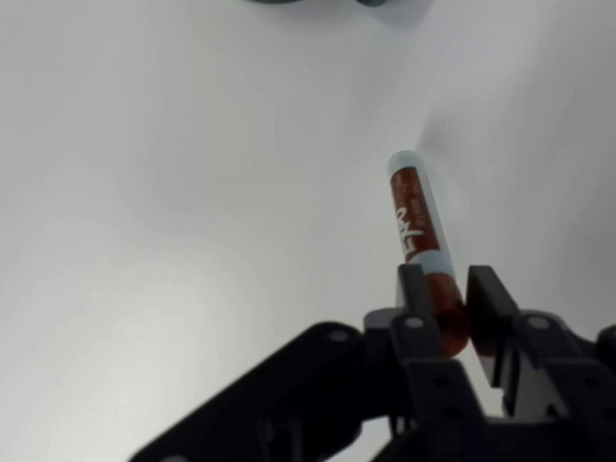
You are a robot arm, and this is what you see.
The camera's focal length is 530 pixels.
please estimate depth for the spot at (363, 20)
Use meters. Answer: around 0.294 meters
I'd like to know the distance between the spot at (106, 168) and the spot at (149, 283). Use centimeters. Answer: around 7.0 centimeters
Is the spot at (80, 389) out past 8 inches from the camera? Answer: yep
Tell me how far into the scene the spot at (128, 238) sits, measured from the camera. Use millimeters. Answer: around 312 millimeters
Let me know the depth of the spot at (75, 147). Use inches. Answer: around 12.2 inches
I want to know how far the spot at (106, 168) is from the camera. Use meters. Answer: around 0.310 meters
